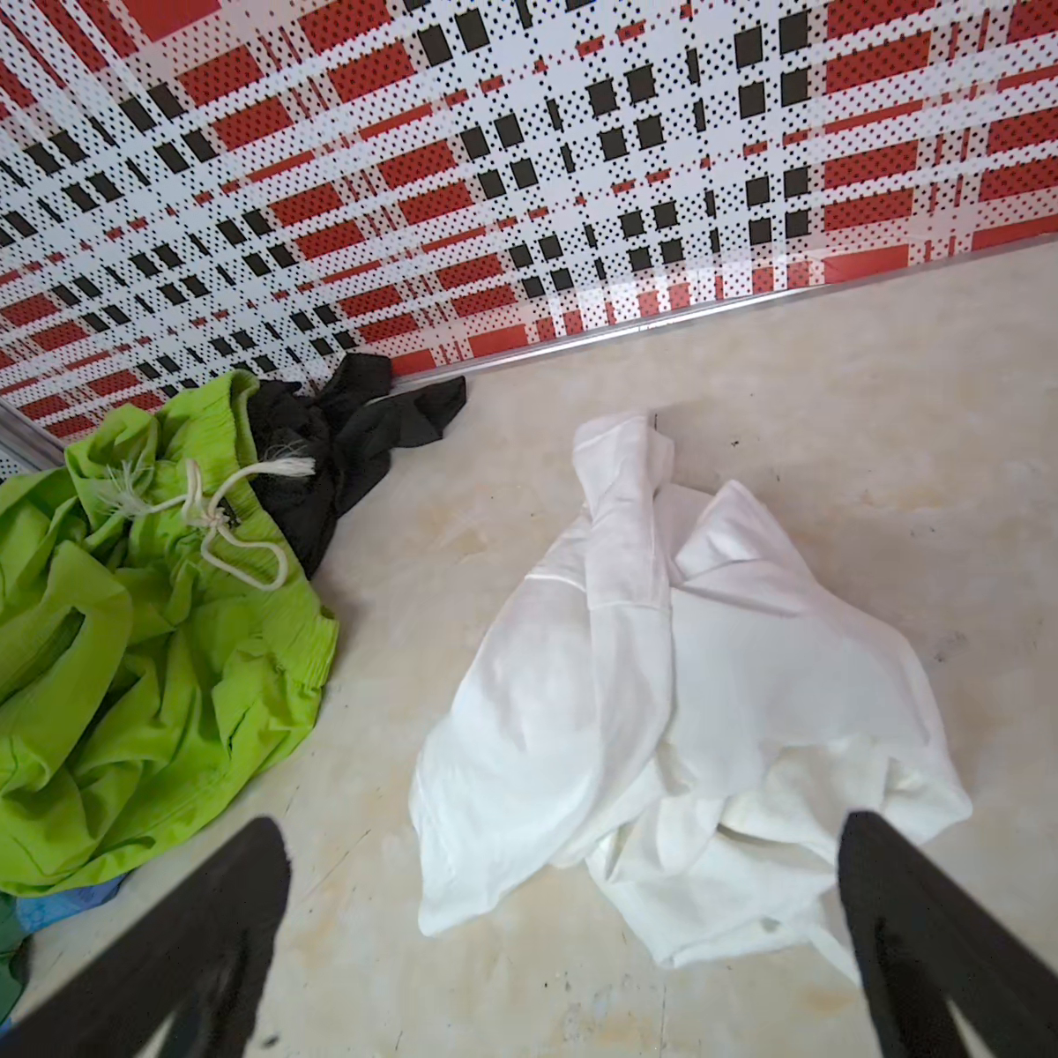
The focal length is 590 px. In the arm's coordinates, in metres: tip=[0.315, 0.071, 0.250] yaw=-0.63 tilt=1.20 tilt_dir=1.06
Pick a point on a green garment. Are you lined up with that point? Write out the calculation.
Green garment: pixel (125, 686)
Going straight down, the gripper lands at: (722, 991)
Gap right in the picture: about -0.371 m
Gap up in the picture: about 0.165 m
Picture right, in the arm's axes = (cos(yaw), sin(yaw)) = (cos(-0.63), sin(-0.63)) = (0.808, -0.589)
Picture up, in the arm's axes = (-sin(yaw), cos(yaw)) = (0.589, 0.808)
Move = gap right * picture right + gap up * picture up = -0.371 * (0.808, -0.589) + 0.165 * (0.589, 0.808) = (-0.203, 0.352) m
Goal = tip + move = (0.315, 0.071) + (-0.203, 0.352) = (0.112, 0.423) m
Length of the move = sqrt((-0.203)^2 + 0.352^2) = 0.406 m
Lined up (within 0.02 m)? 0.406 >= 0.02, so no
